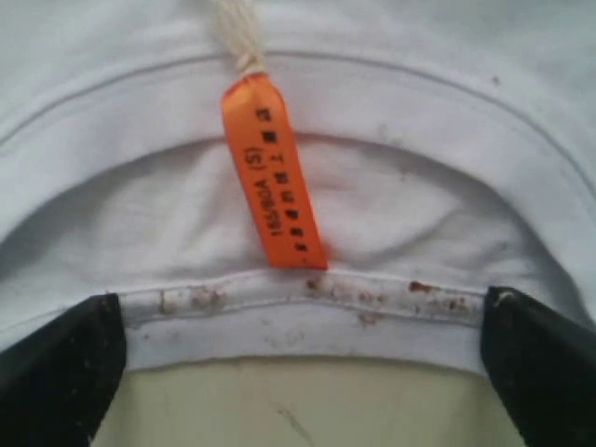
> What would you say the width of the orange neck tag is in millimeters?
13 millimeters
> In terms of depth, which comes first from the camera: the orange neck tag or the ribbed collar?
the orange neck tag
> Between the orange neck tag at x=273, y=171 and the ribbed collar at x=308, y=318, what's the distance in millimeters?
46 millimeters
